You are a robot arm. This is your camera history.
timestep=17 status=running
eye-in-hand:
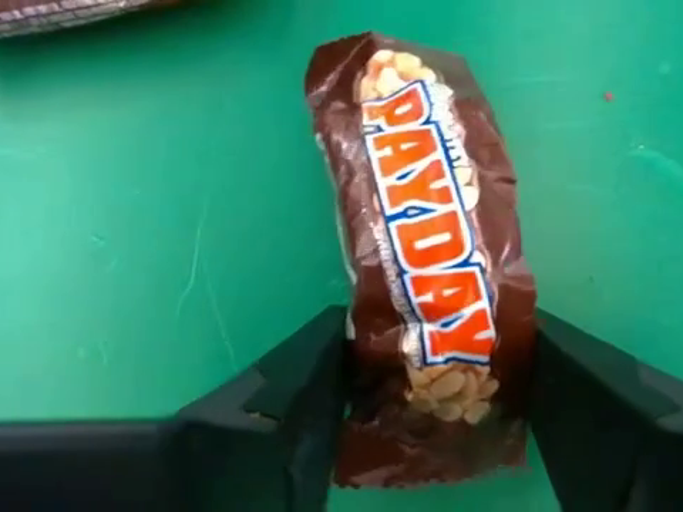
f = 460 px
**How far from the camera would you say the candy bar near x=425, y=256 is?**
Somewhere near 8.0 cm.

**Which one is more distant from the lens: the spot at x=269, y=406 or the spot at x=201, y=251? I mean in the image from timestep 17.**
the spot at x=201, y=251

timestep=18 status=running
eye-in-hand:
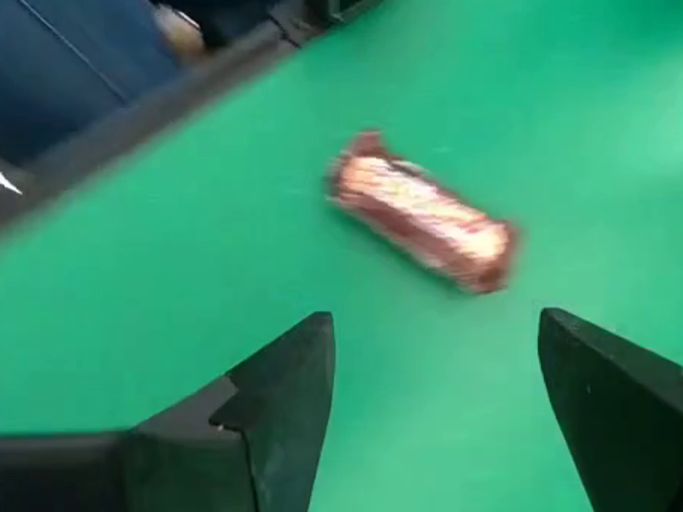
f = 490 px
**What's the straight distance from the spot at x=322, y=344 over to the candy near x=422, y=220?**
The distance is about 13.9 cm.

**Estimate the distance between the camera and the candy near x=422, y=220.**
The depth is 21.9 cm.

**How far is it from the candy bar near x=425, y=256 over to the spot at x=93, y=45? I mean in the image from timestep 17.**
9.9 cm or so.

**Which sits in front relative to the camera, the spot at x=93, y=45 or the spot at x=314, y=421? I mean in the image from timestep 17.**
The spot at x=314, y=421, it seems.

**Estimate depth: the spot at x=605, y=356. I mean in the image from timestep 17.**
Approximately 7.4 cm.

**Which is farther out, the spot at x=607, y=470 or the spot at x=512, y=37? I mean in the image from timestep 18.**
The spot at x=512, y=37 is further.

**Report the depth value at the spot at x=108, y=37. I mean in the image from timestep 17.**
Its depth is about 11.8 cm.

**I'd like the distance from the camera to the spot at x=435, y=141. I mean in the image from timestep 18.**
Close to 25.0 cm.

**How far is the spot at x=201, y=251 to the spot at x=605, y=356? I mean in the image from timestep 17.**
It comes to 8.7 cm.

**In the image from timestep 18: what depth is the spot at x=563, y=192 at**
Close to 24.9 cm.

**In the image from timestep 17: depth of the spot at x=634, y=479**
Maybe 6.0 cm.

